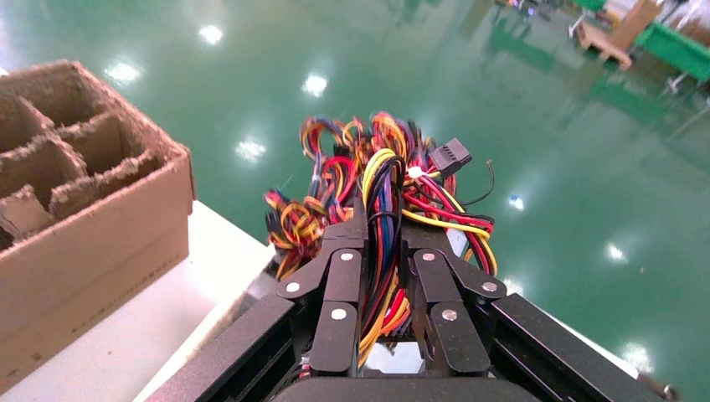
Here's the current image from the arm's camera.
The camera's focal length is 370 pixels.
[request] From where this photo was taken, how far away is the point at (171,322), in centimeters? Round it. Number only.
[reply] 63
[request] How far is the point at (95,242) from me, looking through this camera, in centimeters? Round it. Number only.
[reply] 47
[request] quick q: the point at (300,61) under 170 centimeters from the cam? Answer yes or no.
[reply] No
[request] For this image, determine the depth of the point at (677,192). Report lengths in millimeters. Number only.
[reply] 3392
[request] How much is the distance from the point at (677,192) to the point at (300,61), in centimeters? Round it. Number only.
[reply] 362
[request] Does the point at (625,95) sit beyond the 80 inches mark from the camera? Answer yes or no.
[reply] Yes
